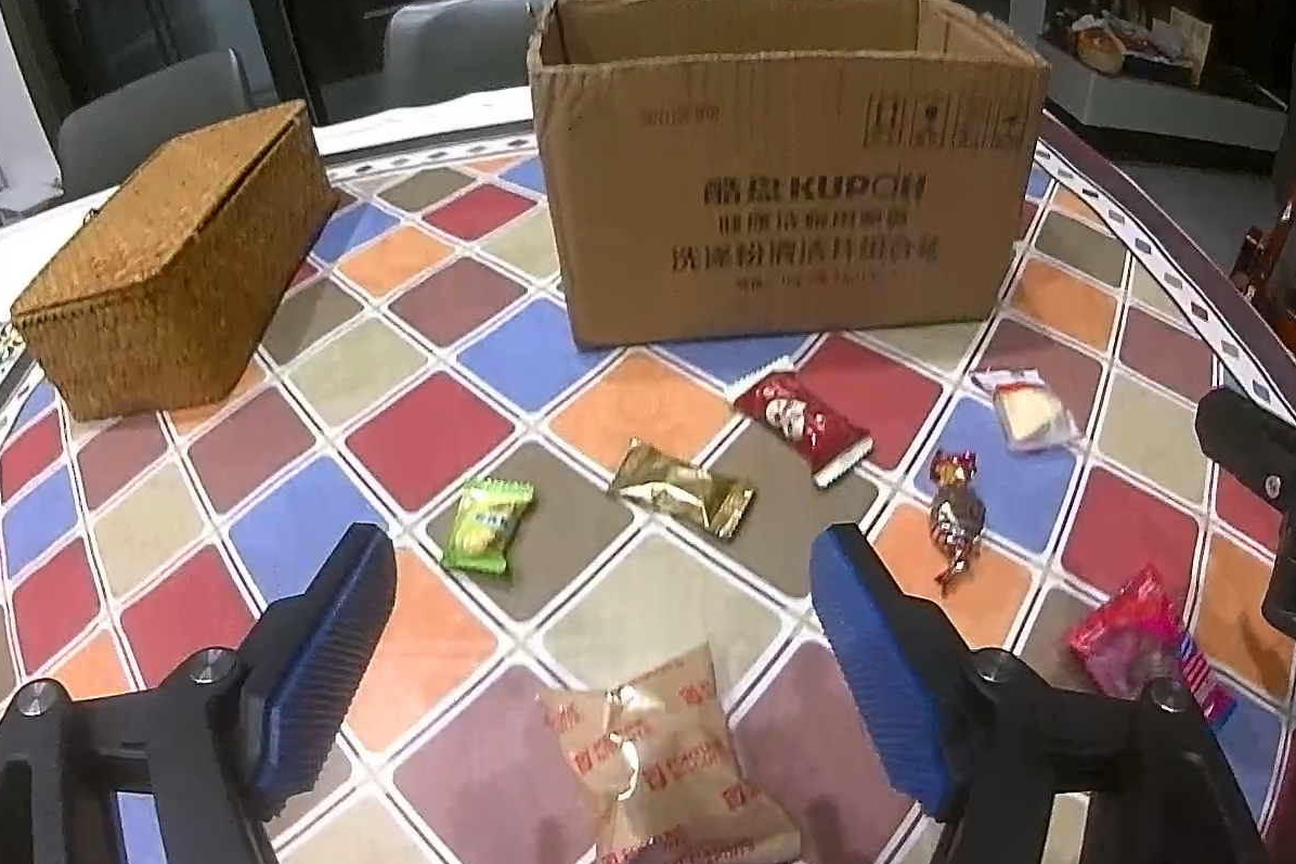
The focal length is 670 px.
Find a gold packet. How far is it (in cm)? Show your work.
Location: (655, 479)
Opposite edges: (621, 464), (743, 514)
Size in pixels = sqrt((743 - 621)**2 + (514 - 464)**2) = 132 px
Real size ~ 5.6 cm
Depth = focal length * real size / size in pixels = 670 * 5.6 / 132 = 28.4 cm
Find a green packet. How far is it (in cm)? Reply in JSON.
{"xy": [492, 503], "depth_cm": 27.1}
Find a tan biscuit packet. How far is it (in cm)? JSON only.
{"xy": [649, 743], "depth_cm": 16.9}
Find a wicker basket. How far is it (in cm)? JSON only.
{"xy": [155, 302], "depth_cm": 30.4}
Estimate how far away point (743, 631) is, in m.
0.225
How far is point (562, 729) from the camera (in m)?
0.183
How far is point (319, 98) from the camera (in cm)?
154.8
